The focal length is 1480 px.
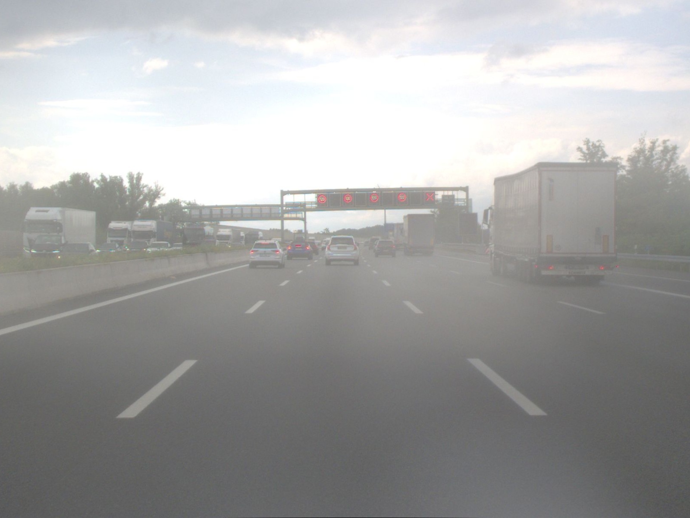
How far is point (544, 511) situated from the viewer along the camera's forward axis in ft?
27.3

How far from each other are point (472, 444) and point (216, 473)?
2222 mm

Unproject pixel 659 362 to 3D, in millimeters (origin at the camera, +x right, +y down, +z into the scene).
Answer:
(3818, 1248, 17960)

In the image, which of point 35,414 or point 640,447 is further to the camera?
point 35,414

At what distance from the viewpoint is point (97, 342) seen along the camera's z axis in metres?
21.4

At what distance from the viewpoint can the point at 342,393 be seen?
14.3 m

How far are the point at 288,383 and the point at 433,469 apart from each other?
574 centimetres

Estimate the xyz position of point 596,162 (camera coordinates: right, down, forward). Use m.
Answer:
(7.93, -3.01, 46.62)

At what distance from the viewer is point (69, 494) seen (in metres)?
8.83

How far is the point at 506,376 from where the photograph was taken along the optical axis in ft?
53.2

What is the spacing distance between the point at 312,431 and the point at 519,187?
3568 centimetres

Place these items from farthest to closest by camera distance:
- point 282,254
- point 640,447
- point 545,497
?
point 282,254, point 640,447, point 545,497

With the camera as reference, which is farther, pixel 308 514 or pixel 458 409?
pixel 458 409

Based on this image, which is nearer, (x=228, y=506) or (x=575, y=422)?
(x=228, y=506)

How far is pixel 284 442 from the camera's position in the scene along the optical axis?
35.8ft

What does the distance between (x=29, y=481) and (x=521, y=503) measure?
3065 millimetres

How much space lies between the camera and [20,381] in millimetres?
15526

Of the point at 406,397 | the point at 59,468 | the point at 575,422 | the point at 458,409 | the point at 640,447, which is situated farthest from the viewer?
the point at 406,397

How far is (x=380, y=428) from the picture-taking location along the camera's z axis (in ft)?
38.4

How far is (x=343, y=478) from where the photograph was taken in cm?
934

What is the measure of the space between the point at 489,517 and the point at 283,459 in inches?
97.0

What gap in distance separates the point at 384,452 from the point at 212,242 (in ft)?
215

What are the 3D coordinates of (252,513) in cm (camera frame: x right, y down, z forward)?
(-50, 137, 801)
